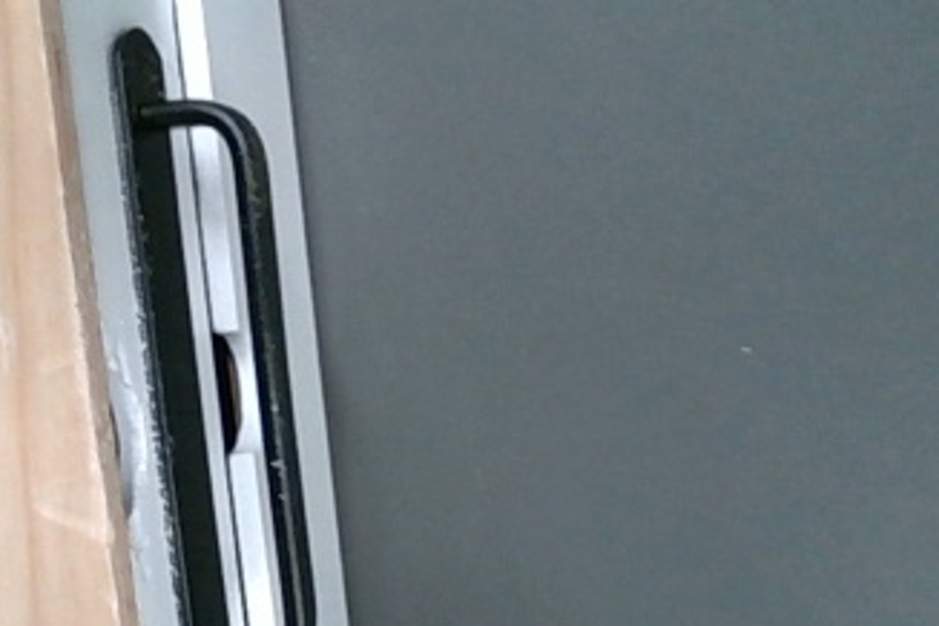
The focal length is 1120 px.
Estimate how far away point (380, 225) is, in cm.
45.6
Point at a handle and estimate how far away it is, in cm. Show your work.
Location: (150, 116)
Opposite edges: (156, 365), (285, 350)
Apparent size = √((285 - 156)² + (365 - 350)²) = 130 px
Real size ≈ 3.7 cm
Depth = focal length × real size / apparent size = 1120 × 3.7 / 130 = 31.9 cm
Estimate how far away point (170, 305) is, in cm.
31.3
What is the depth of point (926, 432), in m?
0.425
